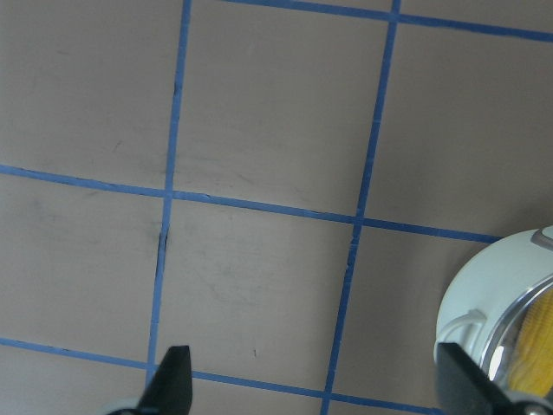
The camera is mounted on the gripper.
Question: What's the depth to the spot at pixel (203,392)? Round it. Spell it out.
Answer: Fifty-five centimetres

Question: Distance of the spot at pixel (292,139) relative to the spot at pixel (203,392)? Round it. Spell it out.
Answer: Thirty-six centimetres

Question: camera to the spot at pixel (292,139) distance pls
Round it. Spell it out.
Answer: Forty-eight centimetres

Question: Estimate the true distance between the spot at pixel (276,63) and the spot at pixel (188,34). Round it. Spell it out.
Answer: Eleven centimetres

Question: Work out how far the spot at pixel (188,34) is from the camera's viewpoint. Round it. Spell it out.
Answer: Forty-eight centimetres

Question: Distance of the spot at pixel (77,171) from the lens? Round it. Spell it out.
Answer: Fifty-one centimetres

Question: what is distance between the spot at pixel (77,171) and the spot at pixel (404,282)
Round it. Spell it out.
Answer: Forty-four centimetres

